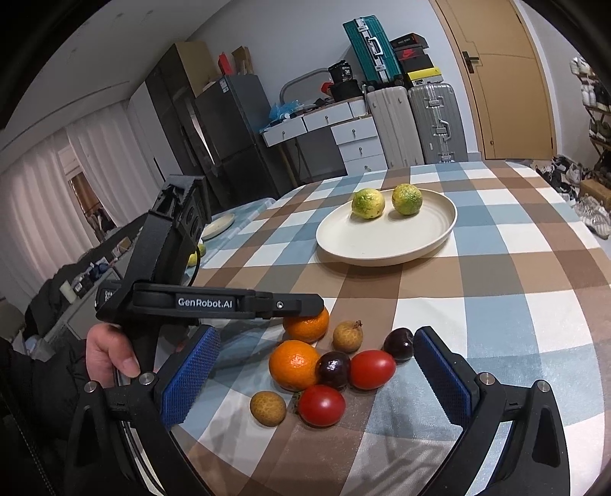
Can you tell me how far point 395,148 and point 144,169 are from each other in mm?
3798

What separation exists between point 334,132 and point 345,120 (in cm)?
15.5

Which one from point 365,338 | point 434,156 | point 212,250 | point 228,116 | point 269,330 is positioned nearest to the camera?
point 365,338

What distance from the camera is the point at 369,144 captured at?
185.1 cm

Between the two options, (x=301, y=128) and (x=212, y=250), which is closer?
(x=212, y=250)

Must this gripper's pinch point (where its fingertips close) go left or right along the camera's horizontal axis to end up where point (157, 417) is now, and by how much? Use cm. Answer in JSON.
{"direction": "left", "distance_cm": 4.9}

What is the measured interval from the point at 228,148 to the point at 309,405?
285.5cm

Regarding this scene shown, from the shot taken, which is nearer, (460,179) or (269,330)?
(269,330)

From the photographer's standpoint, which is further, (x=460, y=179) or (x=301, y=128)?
(x=301, y=128)

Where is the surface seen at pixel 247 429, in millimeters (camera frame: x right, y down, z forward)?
(-58, 140, 156)

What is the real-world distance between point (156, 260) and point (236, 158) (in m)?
2.74

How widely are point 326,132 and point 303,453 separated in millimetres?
2821

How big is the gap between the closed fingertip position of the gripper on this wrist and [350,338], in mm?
67

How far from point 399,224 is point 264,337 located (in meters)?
0.25

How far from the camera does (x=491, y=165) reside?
42.4 cm

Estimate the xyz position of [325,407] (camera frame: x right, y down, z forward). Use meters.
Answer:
(0.006, 0.096, 0.136)

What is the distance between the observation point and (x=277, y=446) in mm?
138

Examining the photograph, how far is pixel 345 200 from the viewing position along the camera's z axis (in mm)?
498

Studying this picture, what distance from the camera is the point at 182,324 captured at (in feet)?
0.52

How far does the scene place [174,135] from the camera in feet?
8.36

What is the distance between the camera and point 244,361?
0.735 ft

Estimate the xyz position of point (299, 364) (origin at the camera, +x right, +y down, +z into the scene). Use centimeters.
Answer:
(-1.2, 7.3, 15.8)

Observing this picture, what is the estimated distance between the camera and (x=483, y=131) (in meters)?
1.89

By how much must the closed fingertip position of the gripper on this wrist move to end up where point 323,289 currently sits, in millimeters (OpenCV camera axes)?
(8, -6, 150)

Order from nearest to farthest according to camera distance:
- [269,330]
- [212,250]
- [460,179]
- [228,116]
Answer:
[269,330]
[460,179]
[212,250]
[228,116]

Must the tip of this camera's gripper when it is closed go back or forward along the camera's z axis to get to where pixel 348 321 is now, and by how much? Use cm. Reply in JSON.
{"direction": "forward", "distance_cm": 6.9}

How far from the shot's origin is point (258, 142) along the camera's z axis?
224.1 cm
